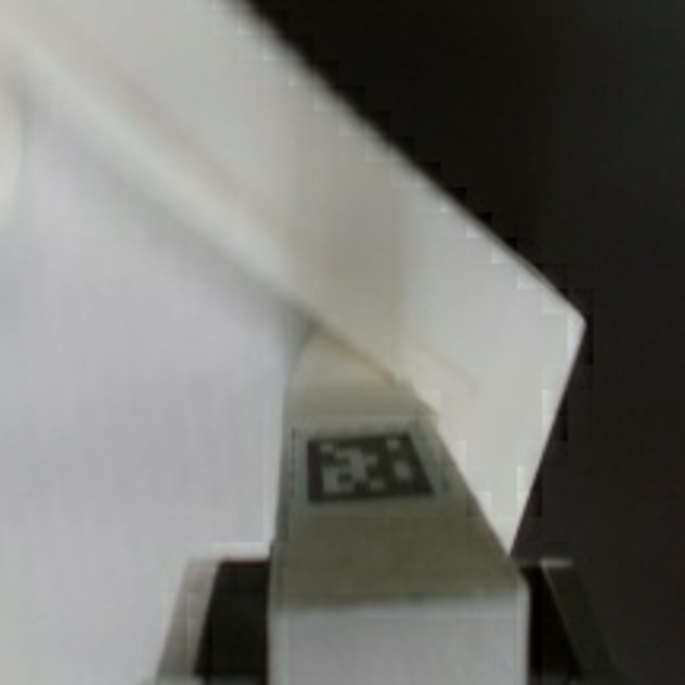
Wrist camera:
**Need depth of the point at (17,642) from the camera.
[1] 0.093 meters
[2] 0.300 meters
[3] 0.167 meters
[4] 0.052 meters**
[3]

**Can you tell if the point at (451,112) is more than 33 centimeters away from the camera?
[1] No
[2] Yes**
[1]

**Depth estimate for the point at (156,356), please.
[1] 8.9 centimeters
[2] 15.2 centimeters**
[2]

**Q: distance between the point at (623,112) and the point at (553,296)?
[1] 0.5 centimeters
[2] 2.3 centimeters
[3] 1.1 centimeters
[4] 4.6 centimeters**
[4]

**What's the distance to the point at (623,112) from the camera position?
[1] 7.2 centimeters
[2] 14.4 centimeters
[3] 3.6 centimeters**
[2]

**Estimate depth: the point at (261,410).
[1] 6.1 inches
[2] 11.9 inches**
[1]

